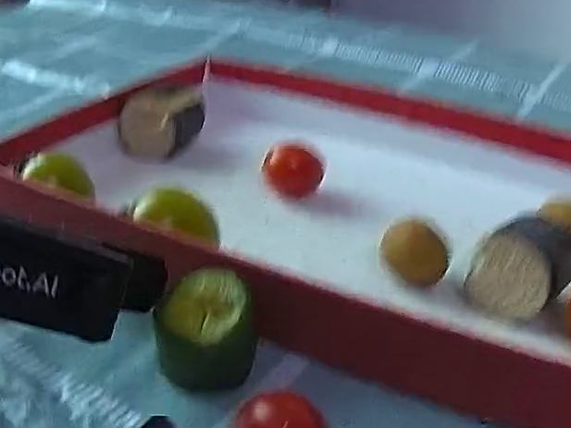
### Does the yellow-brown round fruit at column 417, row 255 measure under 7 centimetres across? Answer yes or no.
yes

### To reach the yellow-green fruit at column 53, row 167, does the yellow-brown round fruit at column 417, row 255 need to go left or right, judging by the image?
left

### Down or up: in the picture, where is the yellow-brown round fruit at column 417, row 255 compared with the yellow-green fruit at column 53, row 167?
down

